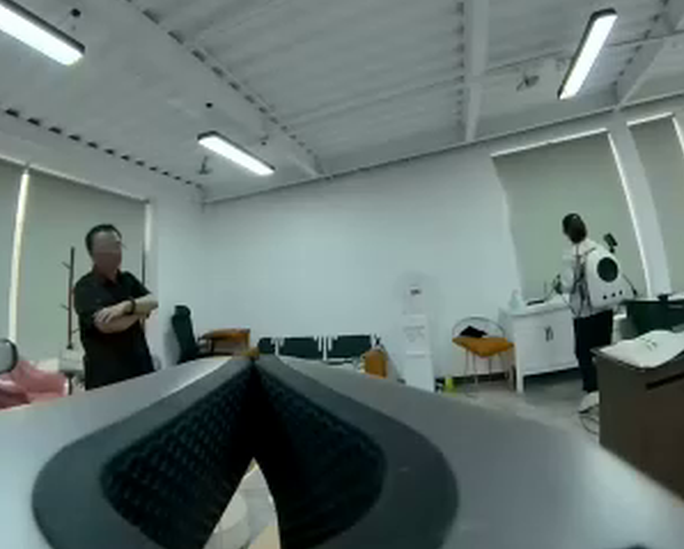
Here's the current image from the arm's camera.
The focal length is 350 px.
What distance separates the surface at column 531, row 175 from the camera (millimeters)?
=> 3853 mm or so.
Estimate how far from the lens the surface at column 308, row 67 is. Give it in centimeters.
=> 230.3 cm.
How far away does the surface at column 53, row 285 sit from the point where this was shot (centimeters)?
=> 269.8 cm, roughly.
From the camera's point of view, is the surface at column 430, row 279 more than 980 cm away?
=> No
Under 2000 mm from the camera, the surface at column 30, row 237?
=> No
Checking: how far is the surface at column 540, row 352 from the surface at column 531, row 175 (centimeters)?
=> Approximately 194.9 cm.
